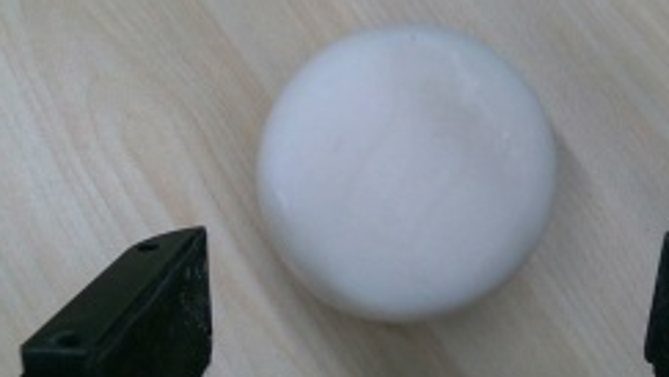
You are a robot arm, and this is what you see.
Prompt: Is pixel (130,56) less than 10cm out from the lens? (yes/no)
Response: No

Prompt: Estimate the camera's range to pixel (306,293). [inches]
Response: Around 6.0in.

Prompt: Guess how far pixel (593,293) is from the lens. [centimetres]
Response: Roughly 15.0cm.

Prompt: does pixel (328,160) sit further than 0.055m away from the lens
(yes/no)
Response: Yes

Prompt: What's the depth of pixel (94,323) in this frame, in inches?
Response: It's roughly 2.7in from the lens.

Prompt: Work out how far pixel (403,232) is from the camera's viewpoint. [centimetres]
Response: Roughly 12.0cm.

